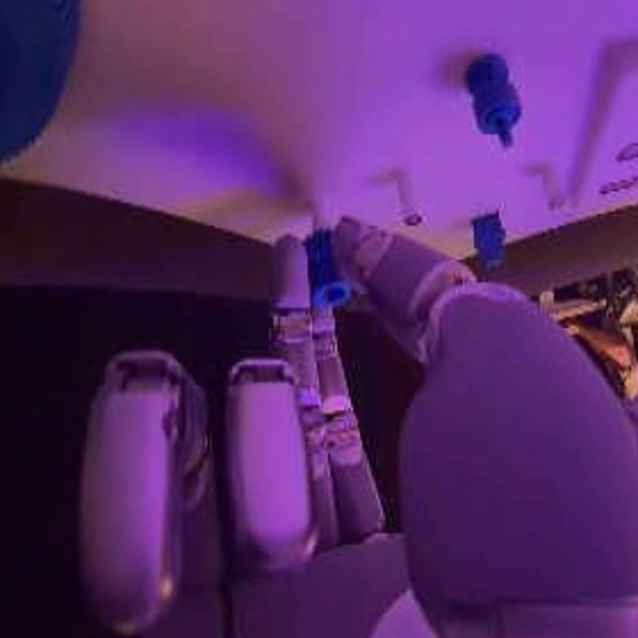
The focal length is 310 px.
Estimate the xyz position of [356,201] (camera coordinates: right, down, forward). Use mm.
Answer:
(16, -44, 140)

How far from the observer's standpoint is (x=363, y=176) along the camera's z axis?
0.123 metres

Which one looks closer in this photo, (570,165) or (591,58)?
(591,58)

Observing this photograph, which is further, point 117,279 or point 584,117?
point 117,279

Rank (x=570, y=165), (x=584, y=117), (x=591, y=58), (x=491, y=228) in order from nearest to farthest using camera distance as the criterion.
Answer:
(x=591, y=58) → (x=584, y=117) → (x=570, y=165) → (x=491, y=228)

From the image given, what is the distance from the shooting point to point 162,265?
169 mm

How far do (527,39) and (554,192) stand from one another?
7.9 cm

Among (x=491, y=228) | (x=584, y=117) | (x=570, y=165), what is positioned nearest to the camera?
(x=584, y=117)

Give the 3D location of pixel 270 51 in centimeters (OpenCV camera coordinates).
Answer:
(-1.4, -5.3, 6.7)

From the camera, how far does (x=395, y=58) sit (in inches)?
2.81

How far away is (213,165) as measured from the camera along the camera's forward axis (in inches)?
4.01

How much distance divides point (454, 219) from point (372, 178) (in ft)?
0.235

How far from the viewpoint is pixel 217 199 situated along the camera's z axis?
12.1 centimetres

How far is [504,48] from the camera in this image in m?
0.064

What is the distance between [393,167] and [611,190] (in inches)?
5.27

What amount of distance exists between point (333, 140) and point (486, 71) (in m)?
0.052

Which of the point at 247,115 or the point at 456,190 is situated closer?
the point at 247,115

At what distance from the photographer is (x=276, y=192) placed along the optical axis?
0.408ft

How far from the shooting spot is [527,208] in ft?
0.516

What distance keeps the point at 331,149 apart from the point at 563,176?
0.124m

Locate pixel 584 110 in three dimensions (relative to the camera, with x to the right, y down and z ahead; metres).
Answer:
(0.096, -0.069, 0.078)

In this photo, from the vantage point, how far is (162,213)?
12.1 centimetres

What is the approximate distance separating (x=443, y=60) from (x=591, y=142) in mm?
80
